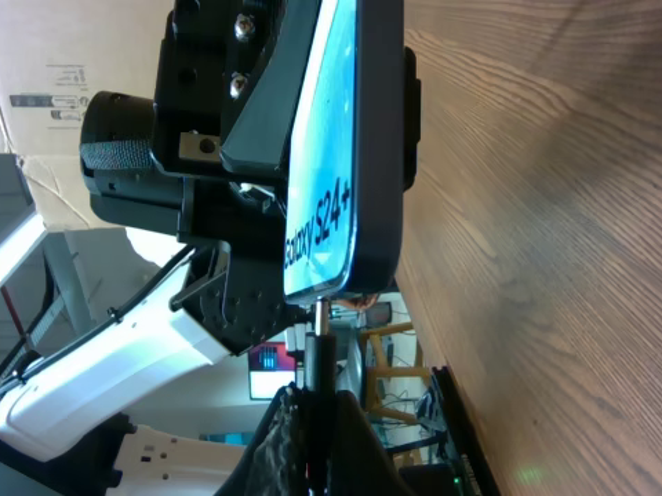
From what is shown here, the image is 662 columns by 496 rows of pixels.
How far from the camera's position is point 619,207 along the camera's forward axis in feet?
0.850

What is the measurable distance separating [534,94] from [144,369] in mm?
358

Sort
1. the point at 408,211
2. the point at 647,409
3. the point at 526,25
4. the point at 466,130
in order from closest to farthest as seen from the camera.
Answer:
the point at 647,409 → the point at 526,25 → the point at 466,130 → the point at 408,211

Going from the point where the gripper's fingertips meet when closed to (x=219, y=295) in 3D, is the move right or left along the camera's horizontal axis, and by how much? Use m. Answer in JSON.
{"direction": "left", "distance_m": 0.071}

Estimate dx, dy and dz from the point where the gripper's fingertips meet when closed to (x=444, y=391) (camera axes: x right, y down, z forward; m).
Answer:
(0.130, 0.130, 0.416)

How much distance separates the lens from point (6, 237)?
2145mm

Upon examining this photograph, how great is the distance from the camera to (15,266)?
2.165 m

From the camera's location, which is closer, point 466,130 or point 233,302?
point 233,302

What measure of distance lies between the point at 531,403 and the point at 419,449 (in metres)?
0.184

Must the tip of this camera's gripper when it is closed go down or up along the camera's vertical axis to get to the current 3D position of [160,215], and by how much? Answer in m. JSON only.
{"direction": "up", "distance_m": 0.053}

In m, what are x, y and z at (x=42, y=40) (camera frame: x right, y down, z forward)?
(-0.437, -0.314, 0.666)

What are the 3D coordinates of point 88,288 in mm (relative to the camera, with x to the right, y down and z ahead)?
(-1898, 320, 3477)

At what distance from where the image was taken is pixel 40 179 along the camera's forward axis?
29.34 inches

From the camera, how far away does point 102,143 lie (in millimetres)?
227

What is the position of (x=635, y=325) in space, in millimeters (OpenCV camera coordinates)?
(171, 44, 251)

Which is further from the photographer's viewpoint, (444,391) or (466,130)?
(444,391)

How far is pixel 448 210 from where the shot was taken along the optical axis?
20.38 inches

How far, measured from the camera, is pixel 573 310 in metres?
0.305

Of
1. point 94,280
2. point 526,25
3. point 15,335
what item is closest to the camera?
point 526,25

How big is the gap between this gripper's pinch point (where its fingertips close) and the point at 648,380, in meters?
0.232

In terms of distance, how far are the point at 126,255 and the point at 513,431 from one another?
350.5cm

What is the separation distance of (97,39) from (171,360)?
585 mm

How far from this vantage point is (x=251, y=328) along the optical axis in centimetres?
29.5

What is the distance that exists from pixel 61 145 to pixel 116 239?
2.876m

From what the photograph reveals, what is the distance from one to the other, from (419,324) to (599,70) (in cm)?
43.1

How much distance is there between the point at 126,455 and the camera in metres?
0.391

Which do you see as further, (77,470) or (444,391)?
(444,391)
